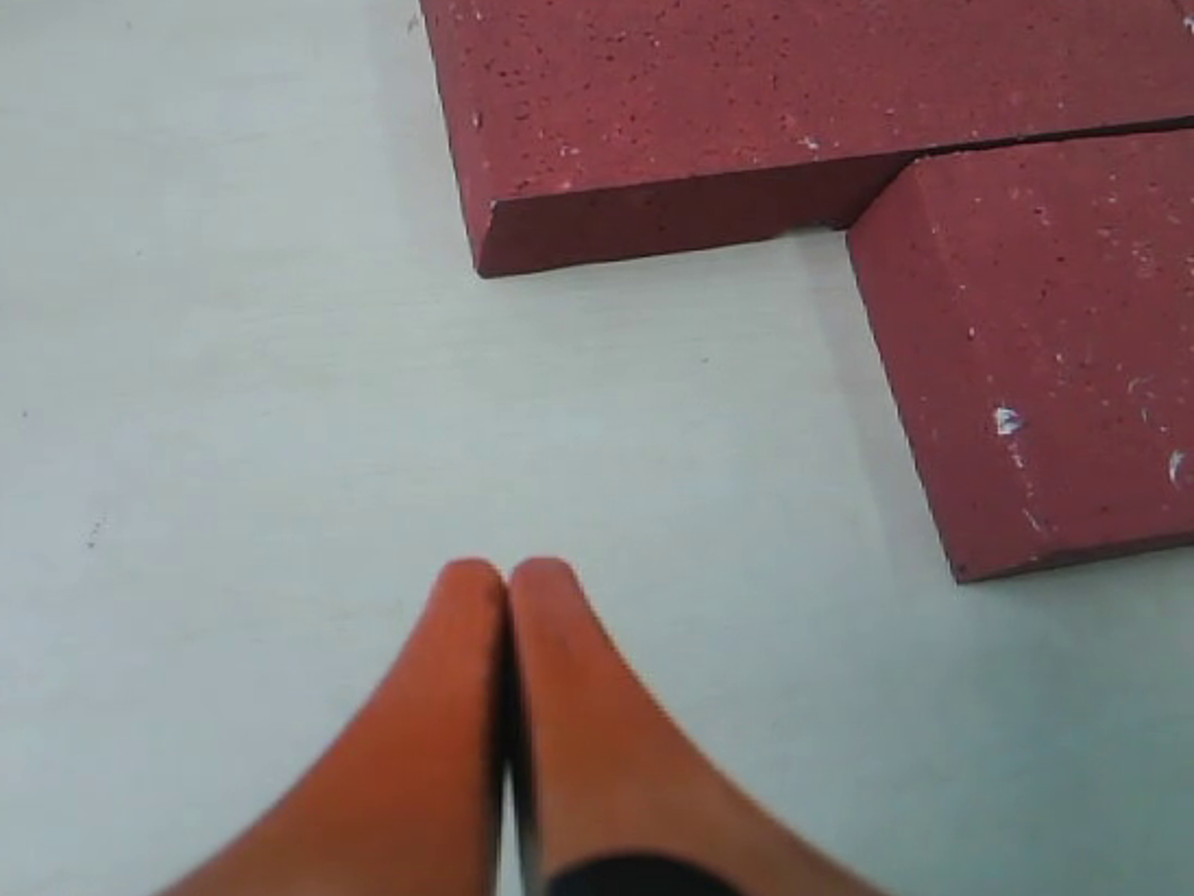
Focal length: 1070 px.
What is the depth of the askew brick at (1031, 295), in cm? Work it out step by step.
Physical span ≈ 12.2 cm
Endpoints: (1016, 146), (1058, 563)
Apparent span = √((1058 - 1016)² + (563 - 146)²) = 419 px
Depth = focal length × physical span / apparent span = 1070 × 12.2 / 419 = 31.2 cm
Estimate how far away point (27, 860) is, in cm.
26.8
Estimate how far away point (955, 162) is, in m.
0.320
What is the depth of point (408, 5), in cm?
38.0
